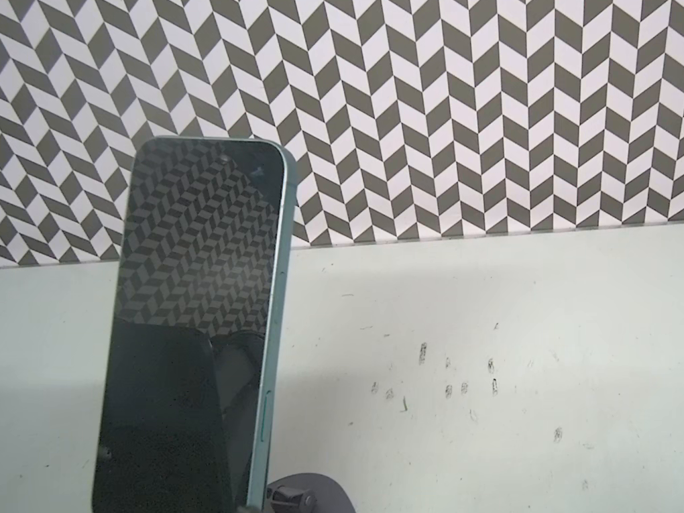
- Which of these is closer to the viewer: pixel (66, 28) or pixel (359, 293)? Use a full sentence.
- Pixel (66, 28) and pixel (359, 293) differ in depth, and the closer of them is pixel (359, 293).
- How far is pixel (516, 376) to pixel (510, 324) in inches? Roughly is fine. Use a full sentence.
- The distance separating pixel (516, 376) and pixel (510, 324) is roughly 2 inches.
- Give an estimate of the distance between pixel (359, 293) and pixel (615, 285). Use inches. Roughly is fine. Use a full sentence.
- Going straight from pixel (359, 293) to pixel (615, 285) covers 9 inches.
